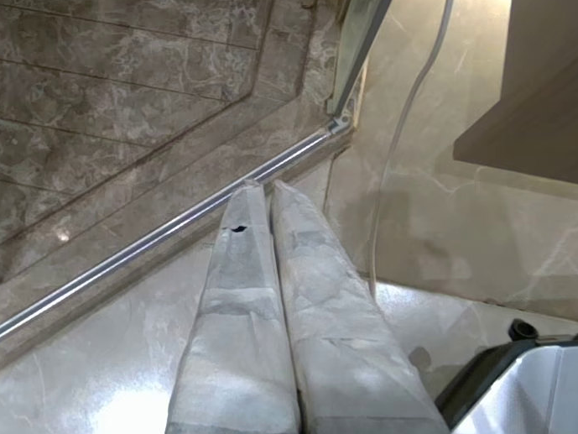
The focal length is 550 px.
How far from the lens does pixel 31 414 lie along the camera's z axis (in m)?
0.538

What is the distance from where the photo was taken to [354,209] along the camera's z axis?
64.5 cm

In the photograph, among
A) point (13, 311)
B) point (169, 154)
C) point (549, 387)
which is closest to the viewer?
point (549, 387)

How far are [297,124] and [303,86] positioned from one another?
0.165 feet

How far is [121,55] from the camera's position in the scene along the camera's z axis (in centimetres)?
64.0

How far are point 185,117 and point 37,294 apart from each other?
0.260 metres

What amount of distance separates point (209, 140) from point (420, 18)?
316 millimetres

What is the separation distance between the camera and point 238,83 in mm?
649

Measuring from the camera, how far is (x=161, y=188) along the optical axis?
1.978ft

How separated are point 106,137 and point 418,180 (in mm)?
368

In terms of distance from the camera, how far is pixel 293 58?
666 mm

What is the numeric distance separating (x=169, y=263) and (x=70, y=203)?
13.1cm

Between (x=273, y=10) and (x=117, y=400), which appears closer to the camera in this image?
(x=117, y=400)

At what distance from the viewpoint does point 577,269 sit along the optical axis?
661 millimetres

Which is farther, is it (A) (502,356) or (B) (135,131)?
(B) (135,131)

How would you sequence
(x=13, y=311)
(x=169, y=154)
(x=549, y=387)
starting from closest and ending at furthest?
1. (x=549, y=387)
2. (x=13, y=311)
3. (x=169, y=154)

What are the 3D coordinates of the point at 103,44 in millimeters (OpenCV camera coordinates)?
(-227, -211, 641)

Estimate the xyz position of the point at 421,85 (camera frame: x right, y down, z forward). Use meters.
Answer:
(0.158, -0.161, 0.695)

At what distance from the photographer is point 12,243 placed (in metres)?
0.565

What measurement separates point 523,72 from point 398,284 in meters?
0.305

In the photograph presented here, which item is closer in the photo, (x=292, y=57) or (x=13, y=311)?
(x=13, y=311)

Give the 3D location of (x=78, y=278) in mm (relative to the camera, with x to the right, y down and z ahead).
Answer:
(-225, 65, 553)

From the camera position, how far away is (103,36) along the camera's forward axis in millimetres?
643
